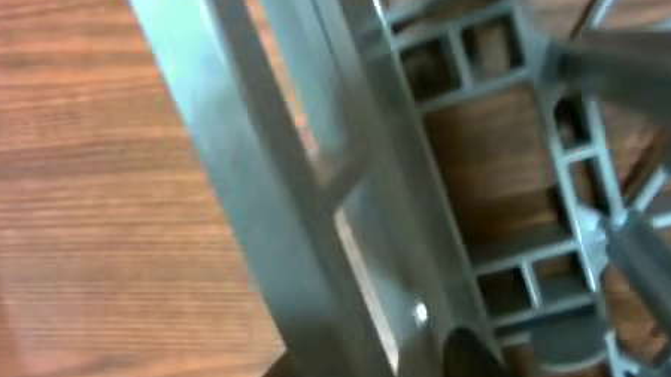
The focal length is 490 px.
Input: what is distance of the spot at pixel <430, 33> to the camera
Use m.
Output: 0.144 m.
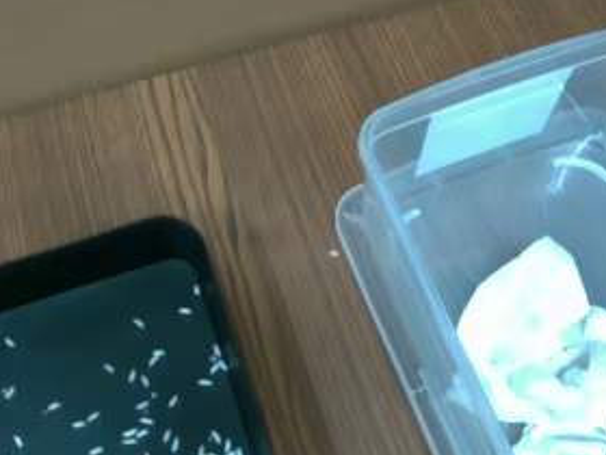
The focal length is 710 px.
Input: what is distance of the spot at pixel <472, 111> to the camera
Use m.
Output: 0.371 m.
